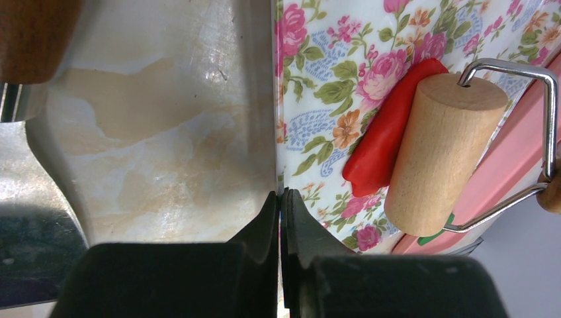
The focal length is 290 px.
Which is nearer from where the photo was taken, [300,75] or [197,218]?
[300,75]

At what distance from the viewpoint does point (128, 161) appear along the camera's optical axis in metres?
0.105

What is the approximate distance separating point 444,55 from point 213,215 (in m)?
0.153

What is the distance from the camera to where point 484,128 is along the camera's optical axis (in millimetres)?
134

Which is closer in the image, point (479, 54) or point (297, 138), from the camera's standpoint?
point (297, 138)

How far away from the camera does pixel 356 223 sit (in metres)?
0.241

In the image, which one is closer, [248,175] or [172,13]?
[172,13]

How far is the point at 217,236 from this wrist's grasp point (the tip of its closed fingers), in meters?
0.046

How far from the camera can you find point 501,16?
16.3 cm

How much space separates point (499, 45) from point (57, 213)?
24.9 centimetres

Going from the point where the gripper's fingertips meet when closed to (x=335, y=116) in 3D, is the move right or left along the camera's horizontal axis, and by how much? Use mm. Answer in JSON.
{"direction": "right", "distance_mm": 25}

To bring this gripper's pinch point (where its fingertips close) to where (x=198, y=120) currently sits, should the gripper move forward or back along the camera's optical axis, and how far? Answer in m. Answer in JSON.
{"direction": "back", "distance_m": 0.039}

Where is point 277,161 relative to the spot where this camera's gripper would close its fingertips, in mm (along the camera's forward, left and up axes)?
(-11, 4, 18)

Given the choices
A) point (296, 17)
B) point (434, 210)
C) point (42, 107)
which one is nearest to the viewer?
point (42, 107)

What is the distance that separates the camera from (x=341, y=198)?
0.200 m

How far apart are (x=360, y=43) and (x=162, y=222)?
120 mm

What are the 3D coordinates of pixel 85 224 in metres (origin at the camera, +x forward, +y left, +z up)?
(0.112, 0.079, -0.026)

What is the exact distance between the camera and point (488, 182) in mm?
386

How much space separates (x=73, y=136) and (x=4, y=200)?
0.027 m

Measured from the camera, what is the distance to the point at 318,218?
0.662 feet

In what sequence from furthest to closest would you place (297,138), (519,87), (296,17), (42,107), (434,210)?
(519,87) > (434,210) > (297,138) > (296,17) > (42,107)

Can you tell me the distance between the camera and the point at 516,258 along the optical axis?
2.219 ft

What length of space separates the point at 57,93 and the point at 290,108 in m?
0.081

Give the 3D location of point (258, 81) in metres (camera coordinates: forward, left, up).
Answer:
(0.113, 0.010, 0.031)

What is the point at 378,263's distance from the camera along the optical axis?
0.033 meters

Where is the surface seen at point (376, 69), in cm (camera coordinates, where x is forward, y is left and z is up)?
(13.8, -4.4, 4.3)
